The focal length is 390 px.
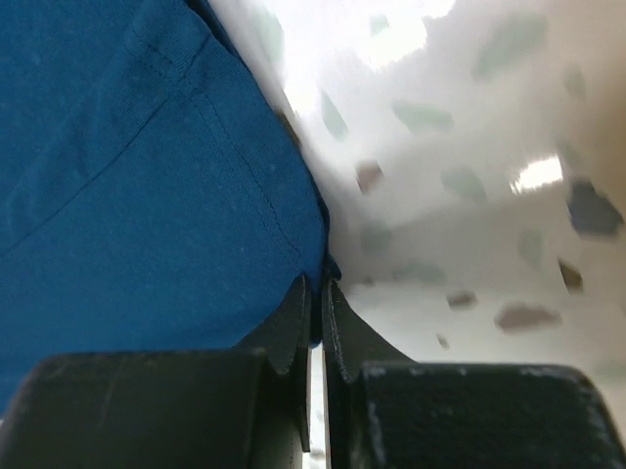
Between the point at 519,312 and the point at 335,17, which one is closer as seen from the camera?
the point at 335,17

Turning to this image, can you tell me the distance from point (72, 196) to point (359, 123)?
0.139 meters

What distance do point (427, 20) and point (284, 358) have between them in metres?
0.100

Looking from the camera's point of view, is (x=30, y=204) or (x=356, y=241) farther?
(x=30, y=204)

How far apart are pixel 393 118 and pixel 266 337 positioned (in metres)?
0.080

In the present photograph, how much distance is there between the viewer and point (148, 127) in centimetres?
15.0

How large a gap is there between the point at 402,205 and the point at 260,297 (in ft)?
0.239

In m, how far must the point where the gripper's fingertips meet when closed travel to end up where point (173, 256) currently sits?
0.070

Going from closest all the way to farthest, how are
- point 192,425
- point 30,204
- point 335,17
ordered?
point 192,425, point 335,17, point 30,204

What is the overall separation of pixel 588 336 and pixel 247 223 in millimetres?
131

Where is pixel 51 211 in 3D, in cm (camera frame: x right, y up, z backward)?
(-13.1, 1.4, -18.5)

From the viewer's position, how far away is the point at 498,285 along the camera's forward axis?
13.6cm

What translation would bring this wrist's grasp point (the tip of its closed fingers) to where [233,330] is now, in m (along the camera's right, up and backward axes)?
(-0.039, -0.024, -0.030)

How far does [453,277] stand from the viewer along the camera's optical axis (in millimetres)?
141

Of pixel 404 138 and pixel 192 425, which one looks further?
pixel 404 138

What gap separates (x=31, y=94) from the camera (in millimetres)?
163

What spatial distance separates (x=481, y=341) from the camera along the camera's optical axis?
148mm

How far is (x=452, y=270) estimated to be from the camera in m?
0.139

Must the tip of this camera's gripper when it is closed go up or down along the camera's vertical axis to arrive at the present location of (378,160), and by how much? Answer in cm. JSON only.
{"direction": "up", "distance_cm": 4.5}

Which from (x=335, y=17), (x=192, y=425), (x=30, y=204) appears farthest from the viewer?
(x=30, y=204)

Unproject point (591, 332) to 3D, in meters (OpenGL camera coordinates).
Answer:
(0.094, -0.032, -0.133)

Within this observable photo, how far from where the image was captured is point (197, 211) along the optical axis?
15.9 centimetres

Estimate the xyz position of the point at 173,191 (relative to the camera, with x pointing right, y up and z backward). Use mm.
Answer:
(-61, 21, -159)

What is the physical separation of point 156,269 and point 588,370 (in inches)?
7.17

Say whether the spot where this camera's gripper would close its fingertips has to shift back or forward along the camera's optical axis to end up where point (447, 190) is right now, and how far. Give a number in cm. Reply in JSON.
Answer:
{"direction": "back", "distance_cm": 2.2}

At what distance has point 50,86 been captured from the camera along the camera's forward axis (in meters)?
0.159

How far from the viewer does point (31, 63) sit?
6.14 inches
